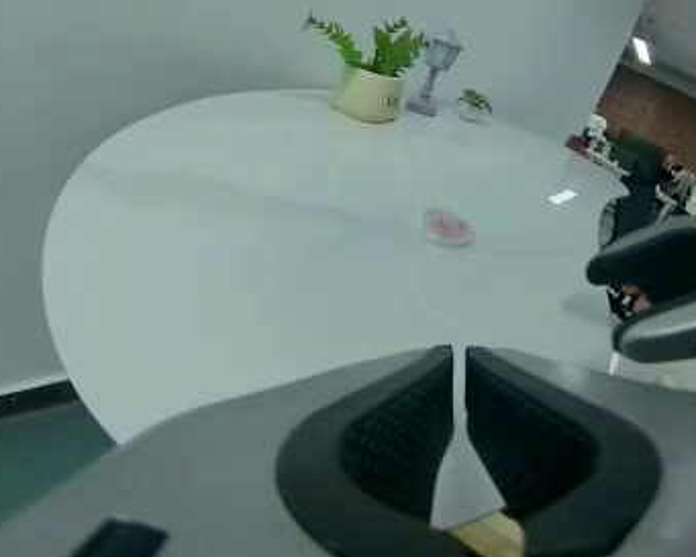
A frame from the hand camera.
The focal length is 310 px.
* **the spot at (574, 176) depth:** 54.3 cm
* **which farther the spot at (250, 154) vs the spot at (476, 313):** the spot at (250, 154)
* **depth reading for the spot at (345, 76):** 42.8 cm
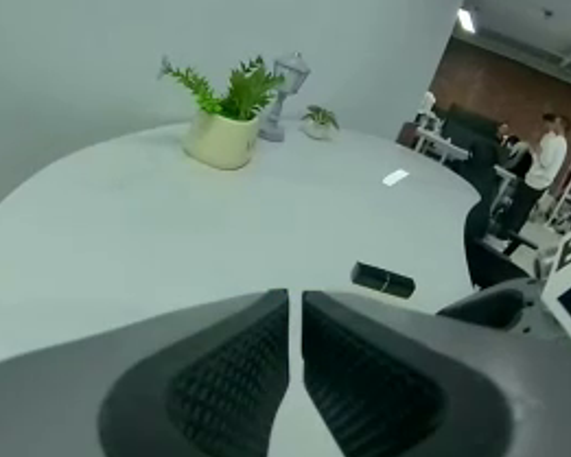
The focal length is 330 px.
* **the spot at (228, 51) depth:** 57.1 cm
* **which farther the spot at (521, 285) vs the spot at (462, 337):** the spot at (521, 285)
* **depth reading for the spot at (508, 267):** 192.9 cm
